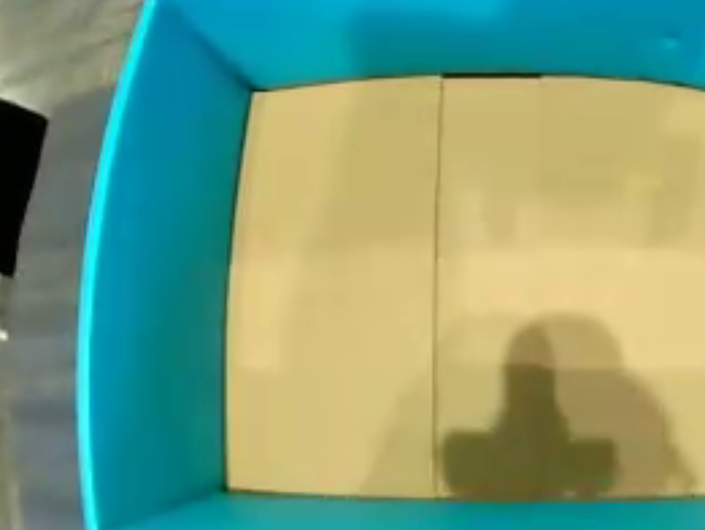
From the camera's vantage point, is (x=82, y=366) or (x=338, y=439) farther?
(x=338, y=439)

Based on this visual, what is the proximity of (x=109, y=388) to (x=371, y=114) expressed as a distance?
239 mm

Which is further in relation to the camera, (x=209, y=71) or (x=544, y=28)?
(x=209, y=71)

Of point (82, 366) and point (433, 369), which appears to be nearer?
point (82, 366)

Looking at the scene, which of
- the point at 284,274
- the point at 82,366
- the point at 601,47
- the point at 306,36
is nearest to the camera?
the point at 82,366

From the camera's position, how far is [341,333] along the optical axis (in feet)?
1.19

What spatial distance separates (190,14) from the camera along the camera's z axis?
1.072 ft

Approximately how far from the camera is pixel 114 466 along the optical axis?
0.26 m

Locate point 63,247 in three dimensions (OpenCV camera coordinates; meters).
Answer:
(-0.257, -0.028, 0.459)

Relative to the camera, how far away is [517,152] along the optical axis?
0.35 metres

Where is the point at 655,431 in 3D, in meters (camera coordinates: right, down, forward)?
(0.176, 0.095, 0.291)

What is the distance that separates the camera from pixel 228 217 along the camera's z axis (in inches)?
15.72

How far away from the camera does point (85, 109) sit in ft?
1.60

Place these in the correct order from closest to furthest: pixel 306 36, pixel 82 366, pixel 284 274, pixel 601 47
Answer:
pixel 82 366 → pixel 601 47 → pixel 306 36 → pixel 284 274

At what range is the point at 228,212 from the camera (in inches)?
15.65

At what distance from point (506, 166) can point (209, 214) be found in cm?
19.4

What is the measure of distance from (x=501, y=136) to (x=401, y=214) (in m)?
0.08

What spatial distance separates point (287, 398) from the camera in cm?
36.4

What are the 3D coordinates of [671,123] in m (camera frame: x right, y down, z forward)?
(0.199, -0.103, 0.327)

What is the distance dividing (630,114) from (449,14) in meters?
0.14

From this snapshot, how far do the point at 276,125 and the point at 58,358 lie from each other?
0.847 ft

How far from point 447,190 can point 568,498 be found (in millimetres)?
206

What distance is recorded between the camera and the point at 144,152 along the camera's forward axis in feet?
1.01
